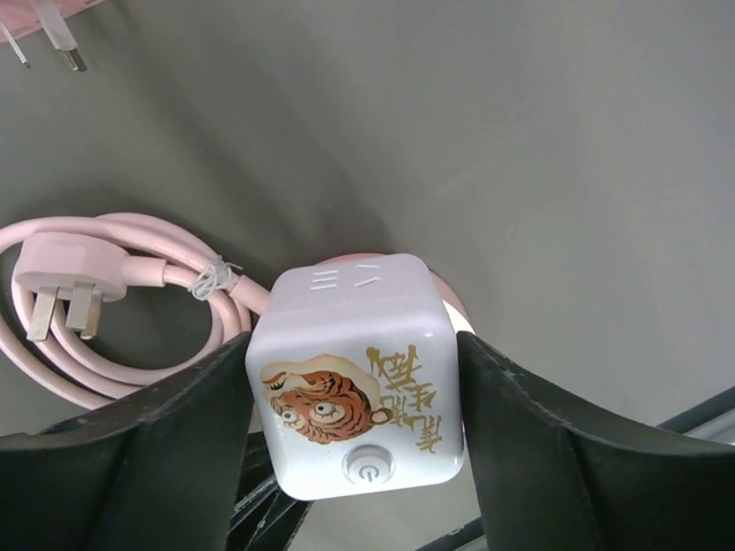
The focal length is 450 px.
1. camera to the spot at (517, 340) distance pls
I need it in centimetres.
22.0
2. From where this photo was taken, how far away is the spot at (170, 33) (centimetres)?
16.1
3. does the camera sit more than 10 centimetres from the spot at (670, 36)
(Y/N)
Y.
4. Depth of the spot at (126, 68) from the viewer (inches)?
6.5
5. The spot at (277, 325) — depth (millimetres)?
121
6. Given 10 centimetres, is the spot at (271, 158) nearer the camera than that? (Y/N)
N.
